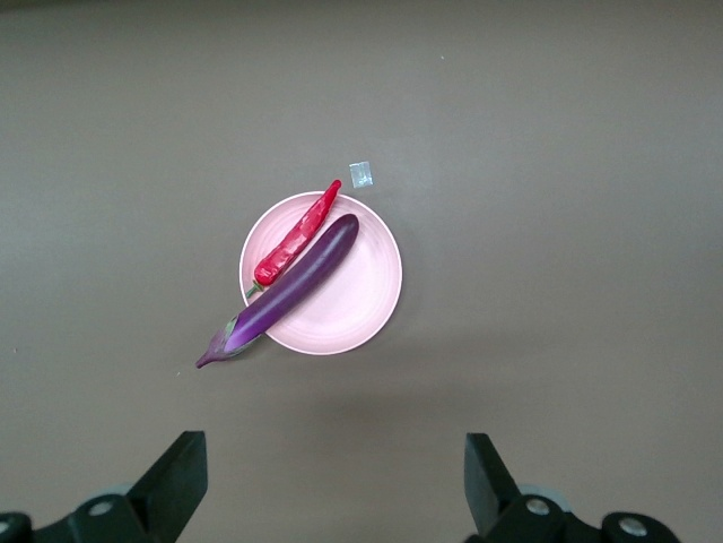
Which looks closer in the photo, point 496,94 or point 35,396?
point 496,94

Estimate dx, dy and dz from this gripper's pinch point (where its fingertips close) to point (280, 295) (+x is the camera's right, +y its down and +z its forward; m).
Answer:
(-0.086, -0.040, 0.335)

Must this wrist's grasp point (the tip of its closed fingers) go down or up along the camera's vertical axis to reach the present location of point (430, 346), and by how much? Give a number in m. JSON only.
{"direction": "down", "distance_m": 0.026}

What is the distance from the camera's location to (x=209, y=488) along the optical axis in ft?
1.889

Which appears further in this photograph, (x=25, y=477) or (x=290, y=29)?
(x=25, y=477)

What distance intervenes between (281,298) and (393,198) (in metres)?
0.184

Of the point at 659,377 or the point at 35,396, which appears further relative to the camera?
the point at 35,396

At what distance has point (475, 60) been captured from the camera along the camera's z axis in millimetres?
531

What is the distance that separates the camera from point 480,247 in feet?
1.781

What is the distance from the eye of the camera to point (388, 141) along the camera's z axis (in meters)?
0.541

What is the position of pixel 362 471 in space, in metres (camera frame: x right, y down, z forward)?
(-0.004, 0.252, 0.565)

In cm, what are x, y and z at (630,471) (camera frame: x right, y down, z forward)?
(33.6, 24.6, 54.8)

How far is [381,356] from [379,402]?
0.059 meters

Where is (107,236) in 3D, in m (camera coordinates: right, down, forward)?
(-0.333, -0.051, 0.564)

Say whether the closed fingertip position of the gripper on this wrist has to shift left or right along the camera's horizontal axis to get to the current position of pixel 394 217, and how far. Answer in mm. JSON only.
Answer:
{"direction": "right", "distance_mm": 47}

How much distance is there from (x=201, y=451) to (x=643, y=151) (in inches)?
23.09

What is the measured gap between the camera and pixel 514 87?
53.0cm

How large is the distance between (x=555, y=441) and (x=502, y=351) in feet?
0.441

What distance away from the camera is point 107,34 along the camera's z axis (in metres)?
0.550

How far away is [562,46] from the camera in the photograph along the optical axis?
0.525m

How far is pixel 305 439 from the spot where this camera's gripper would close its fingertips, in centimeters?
43.4

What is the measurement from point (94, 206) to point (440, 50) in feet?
1.577

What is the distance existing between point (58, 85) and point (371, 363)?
0.535 metres

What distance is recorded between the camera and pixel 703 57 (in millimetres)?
518

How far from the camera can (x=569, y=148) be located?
53.1 cm
